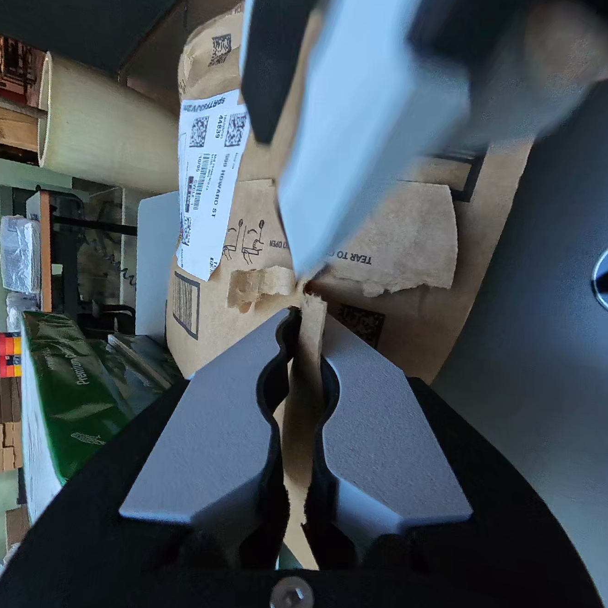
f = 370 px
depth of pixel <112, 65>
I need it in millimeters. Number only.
3883

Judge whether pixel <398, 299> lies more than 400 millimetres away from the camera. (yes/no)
no

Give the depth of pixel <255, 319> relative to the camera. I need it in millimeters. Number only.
190

